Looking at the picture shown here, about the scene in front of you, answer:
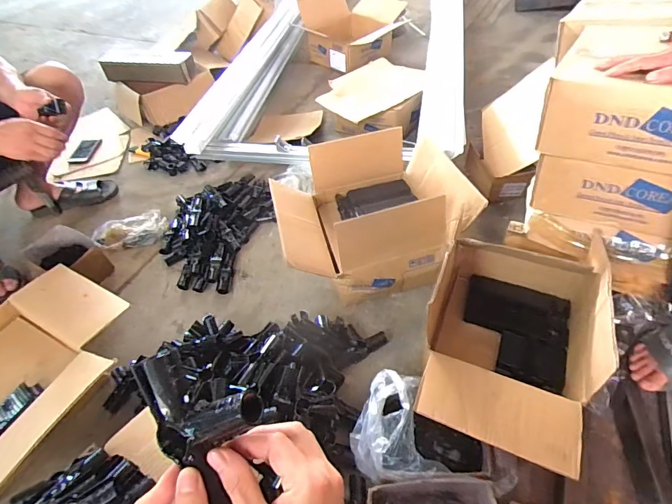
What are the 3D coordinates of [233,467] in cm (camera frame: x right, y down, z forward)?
(-7.4, 15.7, 29.2)

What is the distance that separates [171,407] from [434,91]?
4.132 ft

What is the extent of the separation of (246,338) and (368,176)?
564 mm

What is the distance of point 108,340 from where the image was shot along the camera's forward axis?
96.2cm

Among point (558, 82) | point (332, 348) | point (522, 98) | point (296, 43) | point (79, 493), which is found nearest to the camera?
point (79, 493)

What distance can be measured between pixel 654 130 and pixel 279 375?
740mm

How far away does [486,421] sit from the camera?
2.184 feet

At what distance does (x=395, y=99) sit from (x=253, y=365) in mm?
1054

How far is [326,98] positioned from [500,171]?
0.69 metres

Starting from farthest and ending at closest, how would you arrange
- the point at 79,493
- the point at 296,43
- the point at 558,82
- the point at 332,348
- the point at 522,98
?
the point at 296,43 > the point at 522,98 > the point at 332,348 > the point at 558,82 > the point at 79,493

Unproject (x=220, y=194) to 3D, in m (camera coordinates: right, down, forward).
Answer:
(-0.359, -0.178, 1.244)

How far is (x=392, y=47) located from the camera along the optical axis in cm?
208.3

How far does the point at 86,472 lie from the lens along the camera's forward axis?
2.067 feet

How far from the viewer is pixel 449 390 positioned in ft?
2.34

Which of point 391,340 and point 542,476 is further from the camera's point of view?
point 391,340

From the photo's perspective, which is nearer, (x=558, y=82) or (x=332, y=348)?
(x=558, y=82)

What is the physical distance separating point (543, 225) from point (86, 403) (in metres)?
1.09

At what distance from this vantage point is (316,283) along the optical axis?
1060 mm

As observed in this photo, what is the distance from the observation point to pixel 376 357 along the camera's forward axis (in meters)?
0.91

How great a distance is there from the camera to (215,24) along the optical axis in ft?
6.23

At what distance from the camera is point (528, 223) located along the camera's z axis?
3.014ft

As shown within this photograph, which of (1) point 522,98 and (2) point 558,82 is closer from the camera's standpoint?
(2) point 558,82

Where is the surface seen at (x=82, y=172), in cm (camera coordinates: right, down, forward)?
(-96.9, -30.4, 152.9)
